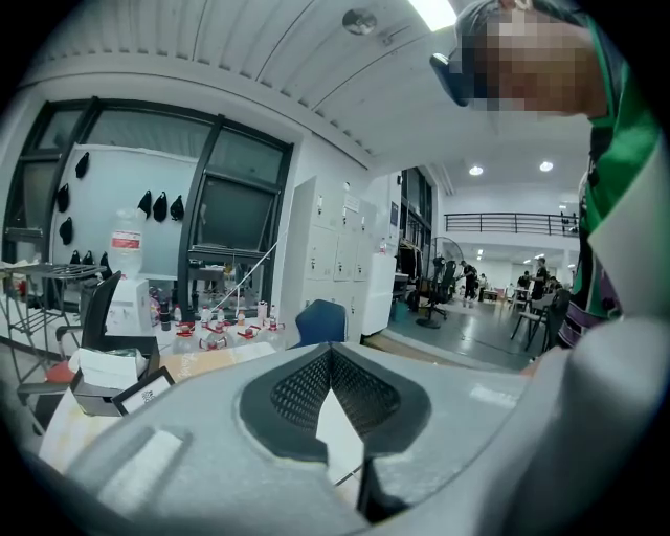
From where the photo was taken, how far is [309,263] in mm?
1290

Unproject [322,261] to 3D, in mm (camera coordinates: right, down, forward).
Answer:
(-77, -37, 1375)

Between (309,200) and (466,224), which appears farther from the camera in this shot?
(466,224)

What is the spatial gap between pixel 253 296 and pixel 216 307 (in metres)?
0.494

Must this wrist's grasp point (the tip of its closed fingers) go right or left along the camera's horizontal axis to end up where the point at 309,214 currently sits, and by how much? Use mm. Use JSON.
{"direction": "left", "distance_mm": 196}

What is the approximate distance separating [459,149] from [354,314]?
2.435 metres

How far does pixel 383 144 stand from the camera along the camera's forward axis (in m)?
1.983

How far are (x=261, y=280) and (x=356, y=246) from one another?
1.288 metres

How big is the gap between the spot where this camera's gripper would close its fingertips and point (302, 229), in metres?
1.327

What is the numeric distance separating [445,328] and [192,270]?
12.026 feet

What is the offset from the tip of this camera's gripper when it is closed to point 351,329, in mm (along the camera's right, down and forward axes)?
(215, 677, 1619)

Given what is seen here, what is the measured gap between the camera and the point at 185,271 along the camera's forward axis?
3.932ft

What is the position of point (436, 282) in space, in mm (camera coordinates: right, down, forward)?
(1958, 315, 2659)

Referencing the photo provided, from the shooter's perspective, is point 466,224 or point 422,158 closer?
point 422,158

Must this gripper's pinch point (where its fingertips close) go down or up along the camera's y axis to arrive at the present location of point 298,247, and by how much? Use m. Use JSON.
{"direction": "up", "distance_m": 0.210}

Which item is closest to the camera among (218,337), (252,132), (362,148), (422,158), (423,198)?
(218,337)

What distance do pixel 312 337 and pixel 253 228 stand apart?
1.453 meters

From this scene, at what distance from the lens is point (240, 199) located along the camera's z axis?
62.65 inches

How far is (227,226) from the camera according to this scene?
1.617 metres

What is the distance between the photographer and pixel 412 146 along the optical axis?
181.4cm

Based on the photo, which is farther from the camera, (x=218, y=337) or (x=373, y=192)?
(x=373, y=192)

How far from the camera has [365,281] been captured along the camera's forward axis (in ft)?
5.903

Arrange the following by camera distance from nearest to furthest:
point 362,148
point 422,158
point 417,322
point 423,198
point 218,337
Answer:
1. point 218,337
2. point 422,158
3. point 362,148
4. point 417,322
5. point 423,198

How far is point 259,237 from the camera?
1895 millimetres

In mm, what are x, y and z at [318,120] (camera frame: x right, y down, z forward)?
(-161, -1815, 1577)

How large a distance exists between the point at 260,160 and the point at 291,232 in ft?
3.800

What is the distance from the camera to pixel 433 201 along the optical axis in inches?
225.69
